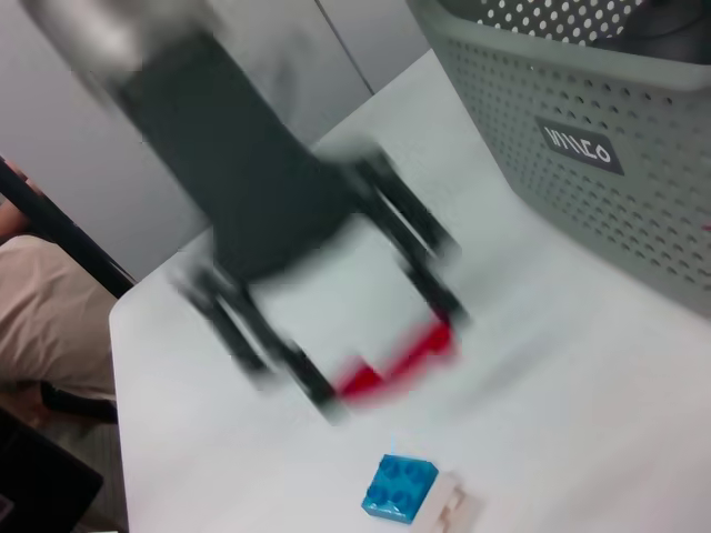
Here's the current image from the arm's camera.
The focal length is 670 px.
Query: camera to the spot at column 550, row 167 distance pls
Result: Approximately 0.354 meters.
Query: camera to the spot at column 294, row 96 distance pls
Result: Approximately 0.816 meters.
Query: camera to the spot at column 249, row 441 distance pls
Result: Approximately 0.453 meters.
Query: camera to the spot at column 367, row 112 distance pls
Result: Approximately 0.718 meters.
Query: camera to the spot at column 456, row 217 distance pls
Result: Approximately 0.499 meters.
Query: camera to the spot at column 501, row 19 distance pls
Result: Approximately 0.450 meters.
